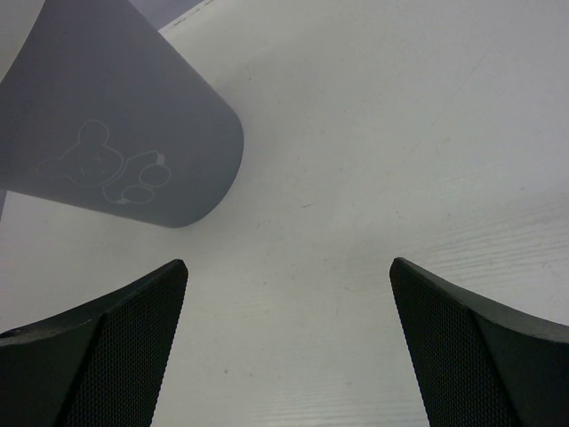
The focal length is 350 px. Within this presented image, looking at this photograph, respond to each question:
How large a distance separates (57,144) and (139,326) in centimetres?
22.0

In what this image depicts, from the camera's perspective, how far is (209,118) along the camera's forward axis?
380 mm

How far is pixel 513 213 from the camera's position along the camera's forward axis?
0.28 metres

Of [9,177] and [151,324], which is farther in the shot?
[9,177]

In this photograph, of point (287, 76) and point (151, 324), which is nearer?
point (151, 324)

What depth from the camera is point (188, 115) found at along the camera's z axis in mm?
351

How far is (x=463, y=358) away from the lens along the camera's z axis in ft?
0.29

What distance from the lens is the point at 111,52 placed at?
0.27m

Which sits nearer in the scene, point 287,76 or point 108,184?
point 108,184

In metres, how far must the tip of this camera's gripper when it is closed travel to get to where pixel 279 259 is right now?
0.23

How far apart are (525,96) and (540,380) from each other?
0.32 metres

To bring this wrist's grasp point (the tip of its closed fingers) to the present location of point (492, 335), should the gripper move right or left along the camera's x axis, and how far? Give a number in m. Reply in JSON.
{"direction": "right", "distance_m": 0.045}

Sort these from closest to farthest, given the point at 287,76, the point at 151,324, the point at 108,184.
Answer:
the point at 151,324, the point at 108,184, the point at 287,76

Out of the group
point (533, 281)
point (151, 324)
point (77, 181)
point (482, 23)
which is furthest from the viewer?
point (482, 23)

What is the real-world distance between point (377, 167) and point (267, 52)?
0.25 meters

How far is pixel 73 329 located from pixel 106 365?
16 millimetres

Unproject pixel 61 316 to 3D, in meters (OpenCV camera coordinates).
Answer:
(-0.058, 0.024, 0.086)

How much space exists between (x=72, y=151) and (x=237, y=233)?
190mm

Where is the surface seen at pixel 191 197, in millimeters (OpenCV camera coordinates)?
(-114, -24, 397)

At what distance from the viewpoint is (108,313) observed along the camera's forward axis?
88 mm

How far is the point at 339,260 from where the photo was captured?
0.34 meters

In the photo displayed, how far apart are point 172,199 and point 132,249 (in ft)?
0.52

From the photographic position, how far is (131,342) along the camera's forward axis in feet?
0.32

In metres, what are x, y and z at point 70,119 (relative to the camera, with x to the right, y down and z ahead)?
(-0.164, -0.074, 0.256)

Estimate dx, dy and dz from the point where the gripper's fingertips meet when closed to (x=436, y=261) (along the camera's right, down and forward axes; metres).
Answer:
(0.126, 0.019, 0.148)

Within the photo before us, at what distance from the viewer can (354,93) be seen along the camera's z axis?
387mm

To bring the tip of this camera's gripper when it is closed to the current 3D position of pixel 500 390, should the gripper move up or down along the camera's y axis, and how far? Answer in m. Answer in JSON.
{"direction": "down", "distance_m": 0.018}
